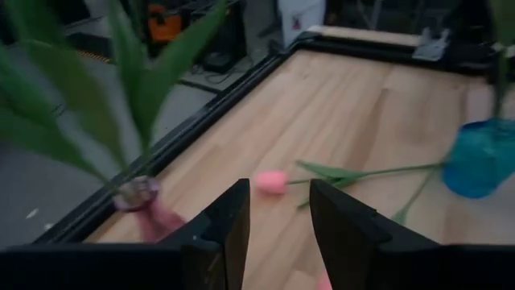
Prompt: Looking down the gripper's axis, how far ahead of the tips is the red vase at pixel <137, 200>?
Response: Roughly 7.5 centimetres.

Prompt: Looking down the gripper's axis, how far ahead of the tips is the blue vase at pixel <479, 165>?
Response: Roughly 18.4 centimetres.

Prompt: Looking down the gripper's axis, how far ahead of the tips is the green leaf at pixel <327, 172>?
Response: Roughly 23.4 centimetres.

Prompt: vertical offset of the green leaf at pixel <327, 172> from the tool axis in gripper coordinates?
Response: It's 10.3 centimetres down in the gripper's frame.

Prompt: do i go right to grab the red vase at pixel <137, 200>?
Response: no

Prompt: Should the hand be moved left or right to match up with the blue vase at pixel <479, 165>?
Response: Easy: right.

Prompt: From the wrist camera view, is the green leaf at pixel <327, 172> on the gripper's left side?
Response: no

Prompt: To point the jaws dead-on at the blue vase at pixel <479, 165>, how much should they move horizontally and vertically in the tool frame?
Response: It's 25.1 centimetres right and 6.9 centimetres down.

